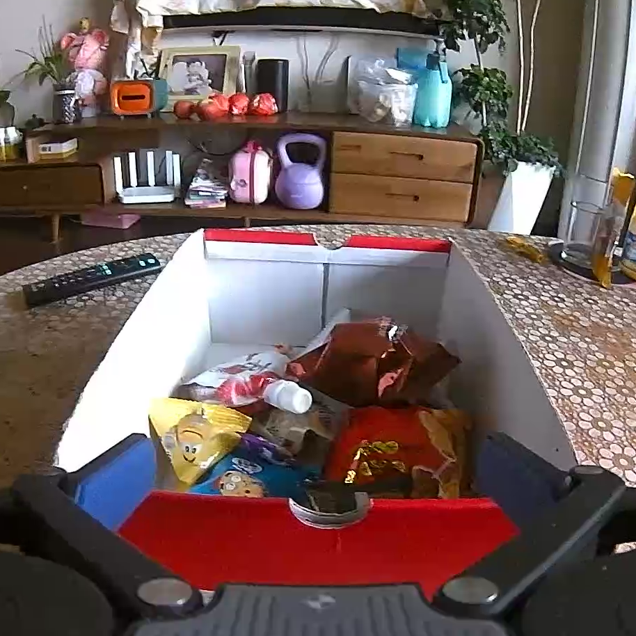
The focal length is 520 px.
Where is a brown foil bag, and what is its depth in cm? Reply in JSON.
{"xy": [373, 362], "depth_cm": 31.7}
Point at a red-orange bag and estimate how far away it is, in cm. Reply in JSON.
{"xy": [401, 448], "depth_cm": 27.1}
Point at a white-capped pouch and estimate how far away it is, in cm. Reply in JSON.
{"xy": [254, 383], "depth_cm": 33.0}
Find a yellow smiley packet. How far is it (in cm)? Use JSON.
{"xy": [192, 435], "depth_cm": 29.2}
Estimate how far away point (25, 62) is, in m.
1.82
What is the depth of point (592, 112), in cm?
155.9
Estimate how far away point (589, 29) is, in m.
1.47
